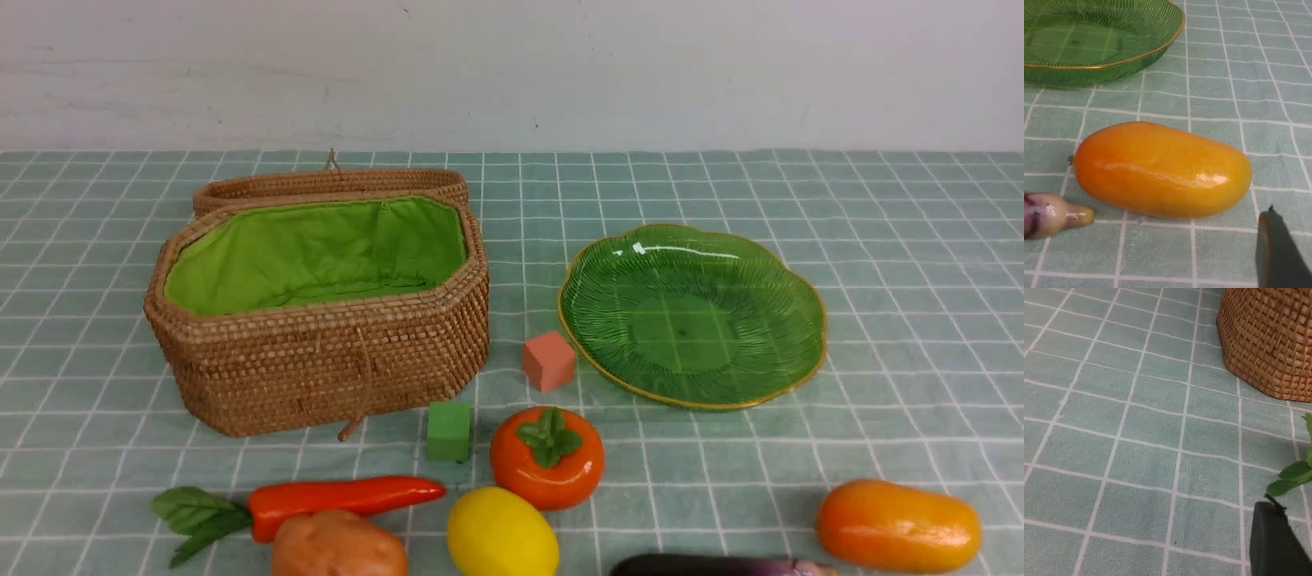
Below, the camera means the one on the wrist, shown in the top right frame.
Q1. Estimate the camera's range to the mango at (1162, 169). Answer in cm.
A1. about 21 cm

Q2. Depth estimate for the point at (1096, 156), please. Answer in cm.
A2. about 22 cm

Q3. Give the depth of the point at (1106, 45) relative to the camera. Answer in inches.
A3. about 17 in

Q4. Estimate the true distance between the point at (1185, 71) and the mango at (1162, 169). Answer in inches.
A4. about 8 in

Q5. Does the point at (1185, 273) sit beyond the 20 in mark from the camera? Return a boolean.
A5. false

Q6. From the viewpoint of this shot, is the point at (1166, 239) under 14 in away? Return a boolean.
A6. true

